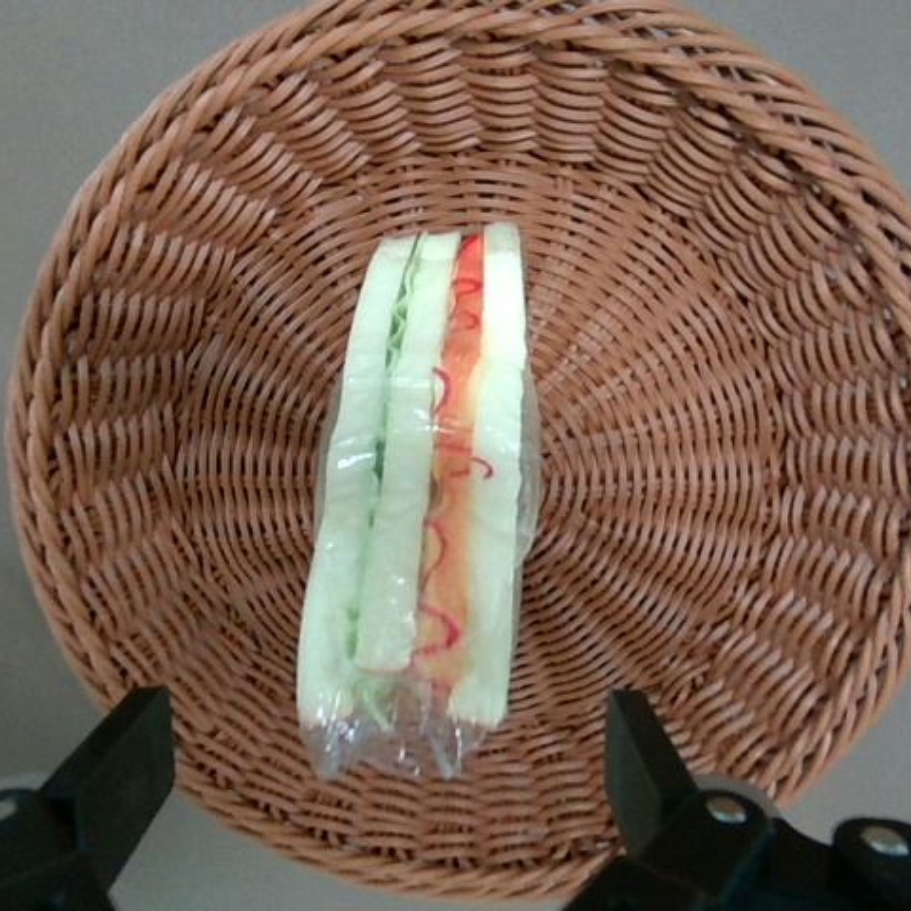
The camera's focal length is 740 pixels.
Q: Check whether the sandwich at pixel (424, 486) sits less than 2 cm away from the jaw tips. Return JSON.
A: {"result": false}
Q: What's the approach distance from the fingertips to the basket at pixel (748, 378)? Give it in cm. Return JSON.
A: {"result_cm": 10}
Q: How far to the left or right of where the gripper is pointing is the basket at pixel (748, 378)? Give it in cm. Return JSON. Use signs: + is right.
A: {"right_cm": 12}
